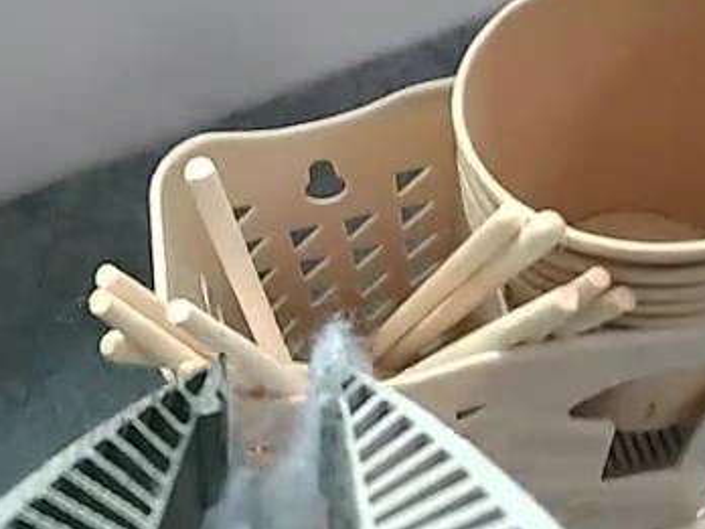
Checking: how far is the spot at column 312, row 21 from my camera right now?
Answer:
I'd estimate 42.4 cm.
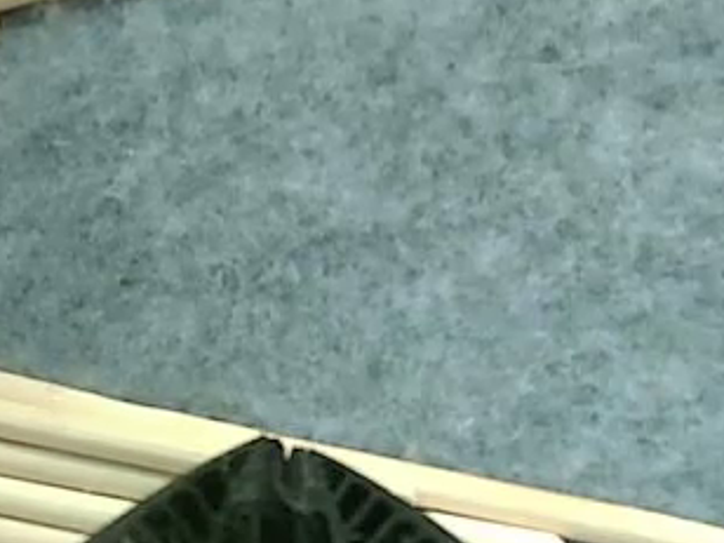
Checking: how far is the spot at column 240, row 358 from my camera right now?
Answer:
I'd estimate 16.3 cm.
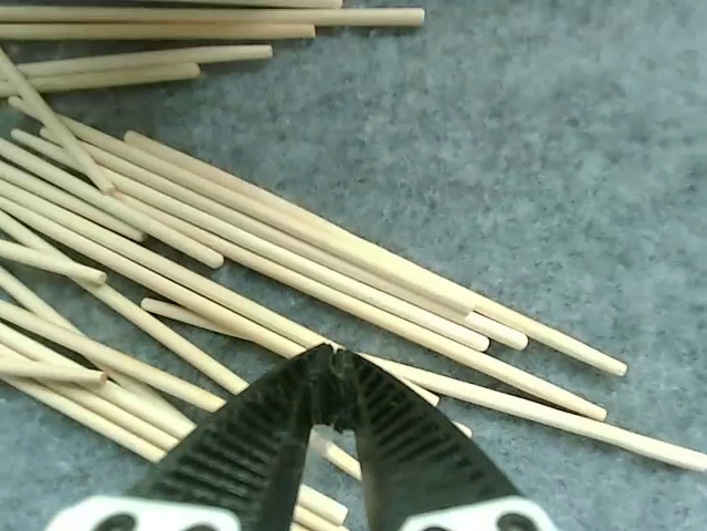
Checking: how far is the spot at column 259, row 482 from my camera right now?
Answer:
I'd estimate 8.2 cm.
